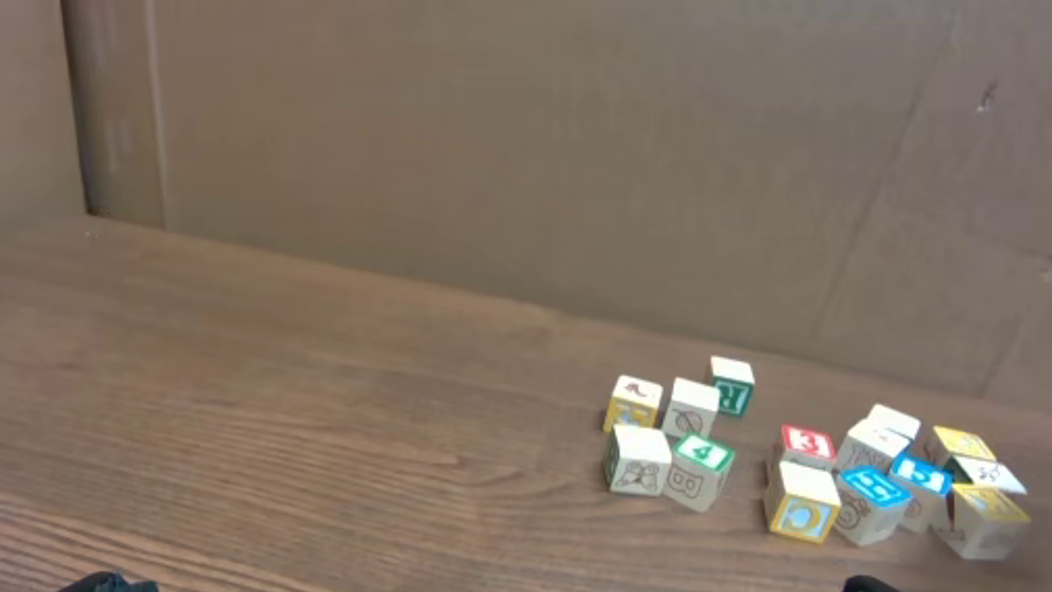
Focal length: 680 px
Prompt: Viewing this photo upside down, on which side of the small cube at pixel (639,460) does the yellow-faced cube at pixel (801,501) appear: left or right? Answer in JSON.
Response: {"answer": "left"}

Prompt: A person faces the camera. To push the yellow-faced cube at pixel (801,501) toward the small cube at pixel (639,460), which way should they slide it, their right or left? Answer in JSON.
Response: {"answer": "right"}

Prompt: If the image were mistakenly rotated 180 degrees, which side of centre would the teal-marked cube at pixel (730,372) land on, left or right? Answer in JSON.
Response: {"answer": "left"}

